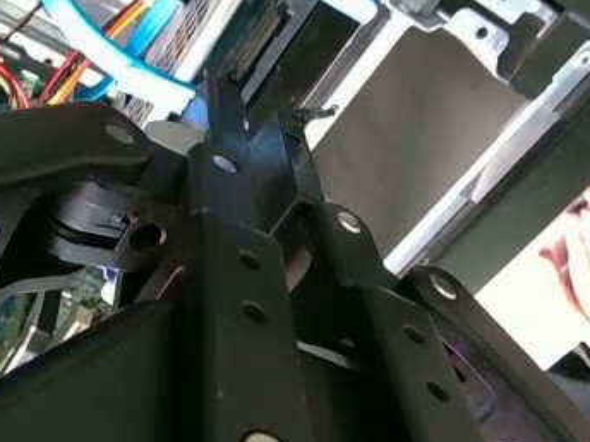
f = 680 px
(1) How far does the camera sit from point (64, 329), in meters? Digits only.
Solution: 0.395
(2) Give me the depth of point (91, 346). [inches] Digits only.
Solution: 2.9
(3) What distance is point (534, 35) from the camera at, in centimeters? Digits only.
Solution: 17.4
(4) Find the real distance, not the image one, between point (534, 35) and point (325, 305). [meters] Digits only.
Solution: 0.103
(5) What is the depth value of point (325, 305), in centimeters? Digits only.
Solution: 10.9
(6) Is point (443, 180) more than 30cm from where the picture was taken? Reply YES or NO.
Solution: NO
